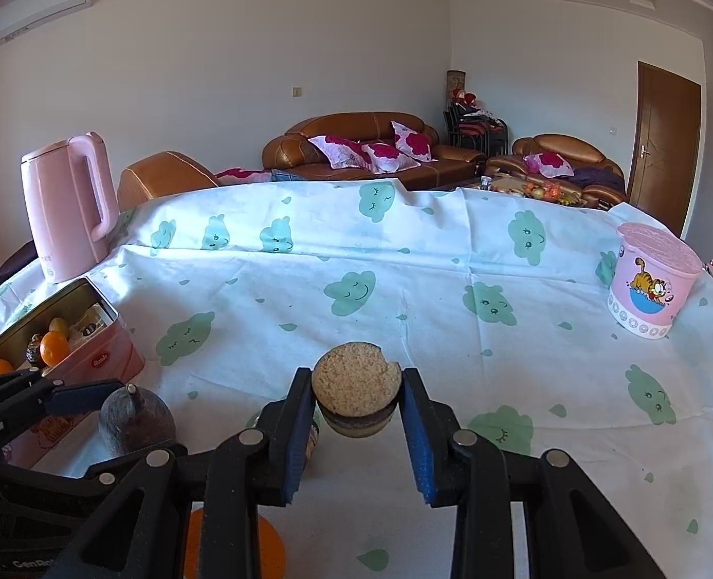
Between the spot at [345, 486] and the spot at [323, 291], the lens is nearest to the spot at [345, 486].
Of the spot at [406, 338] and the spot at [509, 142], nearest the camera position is the spot at [406, 338].
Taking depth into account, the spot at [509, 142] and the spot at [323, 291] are 4.121 meters apart.
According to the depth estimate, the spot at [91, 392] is 0.128 meters from the camera.
